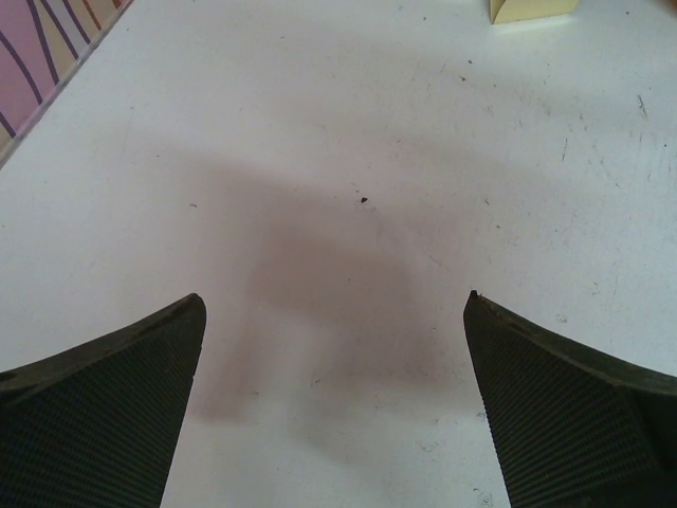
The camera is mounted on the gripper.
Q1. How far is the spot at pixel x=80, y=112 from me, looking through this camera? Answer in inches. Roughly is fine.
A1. 9 in

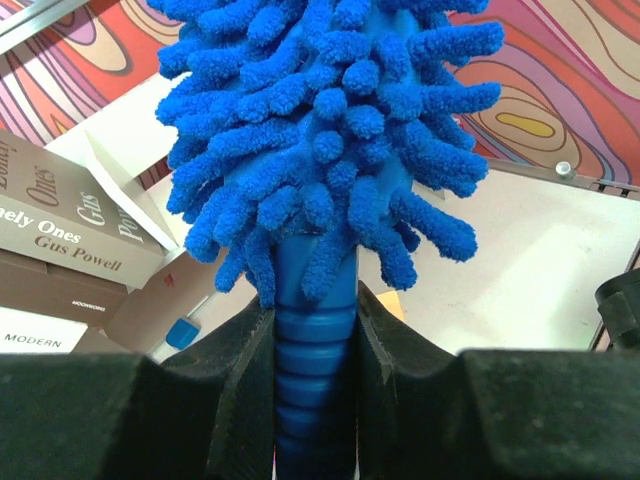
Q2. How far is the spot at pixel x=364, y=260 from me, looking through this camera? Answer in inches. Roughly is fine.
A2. 25 in

